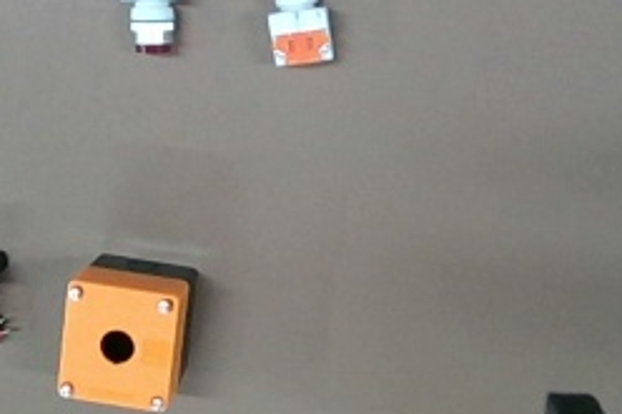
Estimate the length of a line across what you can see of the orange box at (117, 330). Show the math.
Physical size: about 7.7 cm
Endpoints: (65, 323), (187, 341)
Size in pixels = sqrt((187 - 65)^2 + (341 - 323)^2) = 123 px
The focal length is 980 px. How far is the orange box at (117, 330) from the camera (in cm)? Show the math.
Distance = focal length * physical size / size in pixels = 980 * 7.7 / 123 = 61.3 cm
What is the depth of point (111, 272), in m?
0.629
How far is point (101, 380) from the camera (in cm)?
61.1
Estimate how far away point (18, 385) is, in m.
0.681
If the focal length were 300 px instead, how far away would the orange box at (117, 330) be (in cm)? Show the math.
Distance = focal length * physical size / size in pixels = 300 * 7.7 / 123 = 18.8 cm
